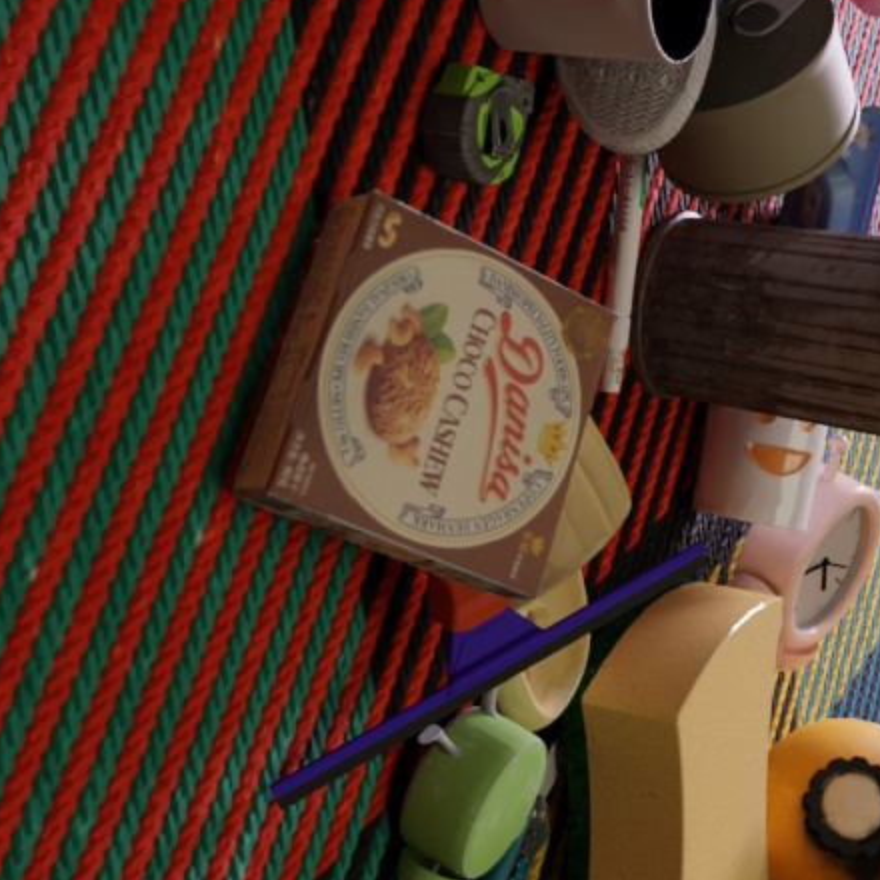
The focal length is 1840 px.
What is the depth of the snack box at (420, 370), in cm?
83.4
